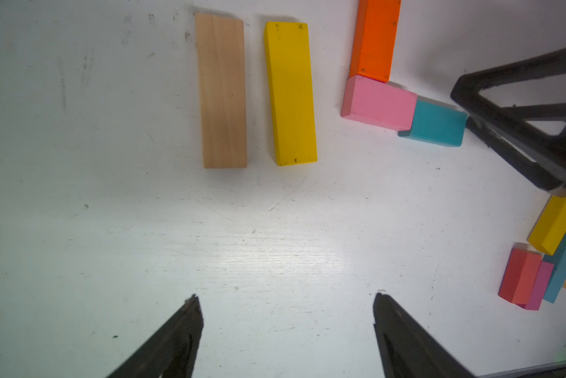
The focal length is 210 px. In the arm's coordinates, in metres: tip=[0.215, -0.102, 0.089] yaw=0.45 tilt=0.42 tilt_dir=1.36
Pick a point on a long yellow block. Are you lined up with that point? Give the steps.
Long yellow block: at (290, 93)
Spot straight below the gripper: (267, 239)
Offset right in the picture ≈ 0.018 m
Offset up in the picture ≈ 0.104 m
Picture right, in the arm's axes = (cos(yaw), sin(yaw)) = (cos(0.45), sin(0.45)) = (0.900, 0.435)
Picture up, in the arm's axes = (-sin(yaw), cos(yaw)) = (-0.435, 0.900)
Move = offset right × picture right + offset up × picture up = 0.018 × (0.900, 0.435) + 0.104 × (-0.435, 0.900) = (-0.029, 0.101) m
Goal = tip + move = (0.215, -0.102) + (-0.029, 0.101) = (0.186, -0.001) m
Distance to move = √((-0.029)² + 0.101²) = 0.105 m
Lined up (within 0.02 m)? 0.105 ≥ 0.02, so no
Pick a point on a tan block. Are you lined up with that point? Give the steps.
Tan block: at (222, 92)
Spot straight below the gripper: (267, 239)
Offset right in the picture ≈ -0.029 m
Offset up in the picture ≈ 0.102 m
Picture right, in the arm's axes = (cos(yaw), sin(yaw)) = (cos(0.45), sin(0.45)) = (0.900, 0.435)
Picture up, in the arm's axes = (-sin(yaw), cos(yaw)) = (-0.435, 0.900)
Move = offset right × picture right + offset up × picture up = -0.029 × (0.900, 0.435) + 0.102 × (-0.435, 0.900) = (-0.070, 0.079) m
Goal = tip + move = (0.215, -0.102) + (-0.070, 0.079) = (0.145, -0.023) m
Distance to move = √((-0.070)² + 0.079²) = 0.106 m
Lined up (within 0.02 m)? 0.106 ≥ 0.02, so no
